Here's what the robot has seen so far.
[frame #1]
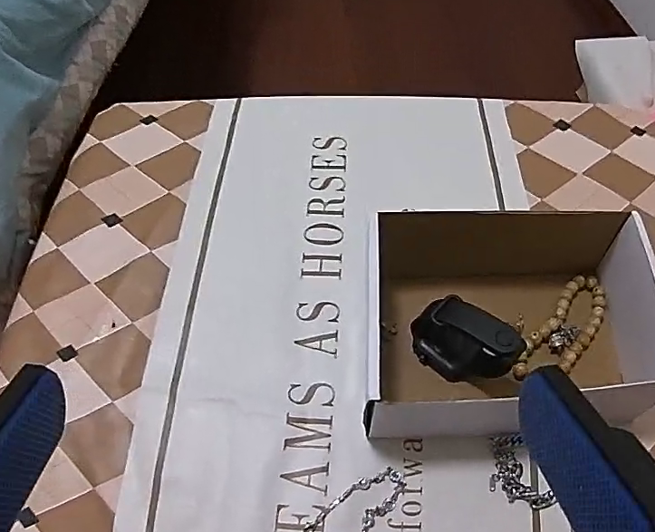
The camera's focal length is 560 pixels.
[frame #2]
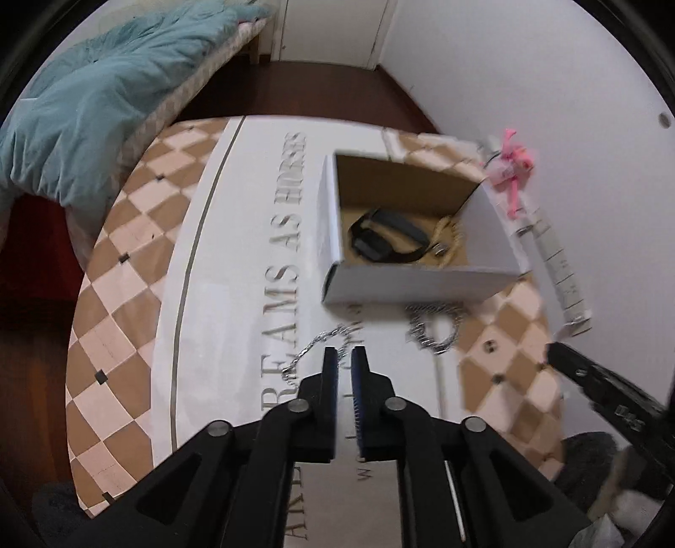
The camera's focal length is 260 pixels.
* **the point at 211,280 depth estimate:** 0.210 metres.
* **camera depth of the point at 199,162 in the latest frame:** 0.270 metres.
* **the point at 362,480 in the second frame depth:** 0.163 metres.
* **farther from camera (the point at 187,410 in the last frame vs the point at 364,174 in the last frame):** The point at 364,174 in the last frame.
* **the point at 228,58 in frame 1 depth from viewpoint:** 1.292 metres.
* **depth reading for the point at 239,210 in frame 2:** 0.248 metres.
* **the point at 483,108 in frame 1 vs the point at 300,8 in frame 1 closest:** The point at 483,108 in frame 1.
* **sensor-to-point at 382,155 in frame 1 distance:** 0.460 metres.
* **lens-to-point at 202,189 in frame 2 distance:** 0.253 metres.
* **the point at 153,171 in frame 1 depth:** 0.457 metres.
